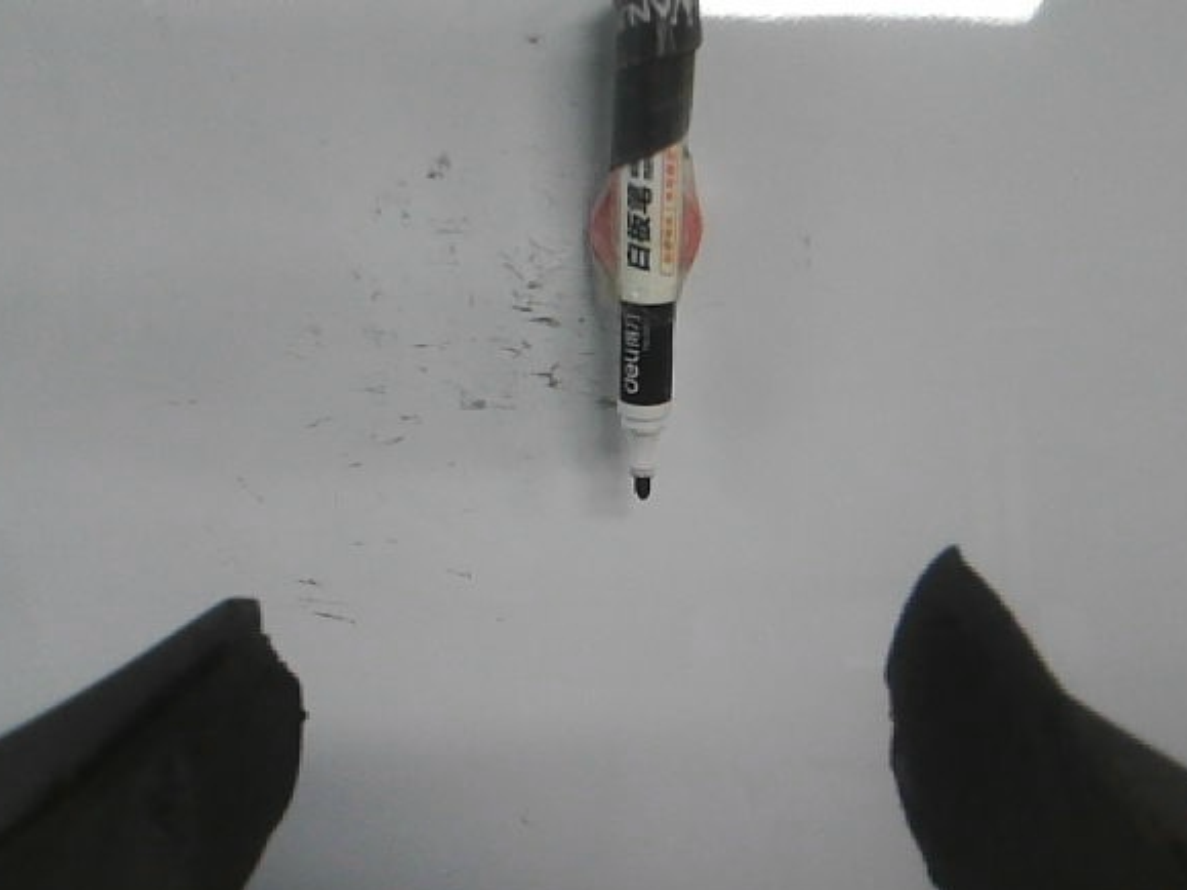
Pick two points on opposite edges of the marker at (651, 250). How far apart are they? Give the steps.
Actual span ≈ 2.7 cm
Endpoints: (595, 250), (696, 250)
Apparent span = 696 - 595 = 101 px
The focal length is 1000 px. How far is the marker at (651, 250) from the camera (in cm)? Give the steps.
Distance = focal length × actual span / apparent span = 1000 × 2.7 / 101 = 26.7 cm
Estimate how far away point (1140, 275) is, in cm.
28.1
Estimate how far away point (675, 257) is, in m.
0.256
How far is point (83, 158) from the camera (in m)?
0.268
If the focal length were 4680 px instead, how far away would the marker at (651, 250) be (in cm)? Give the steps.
Distance = focal length × actual span / apparent span = 4680 × 2.7 / 101 = 125.1 cm
